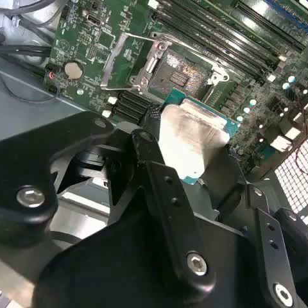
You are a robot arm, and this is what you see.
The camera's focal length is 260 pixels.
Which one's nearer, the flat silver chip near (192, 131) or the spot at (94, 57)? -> The flat silver chip near (192, 131)
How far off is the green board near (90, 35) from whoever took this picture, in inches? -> 11.1 in
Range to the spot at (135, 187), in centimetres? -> 9.1 cm
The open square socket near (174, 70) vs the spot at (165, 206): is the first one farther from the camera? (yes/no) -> Yes
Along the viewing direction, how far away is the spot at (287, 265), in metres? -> 0.075 m
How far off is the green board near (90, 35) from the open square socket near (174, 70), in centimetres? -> 9.9 cm
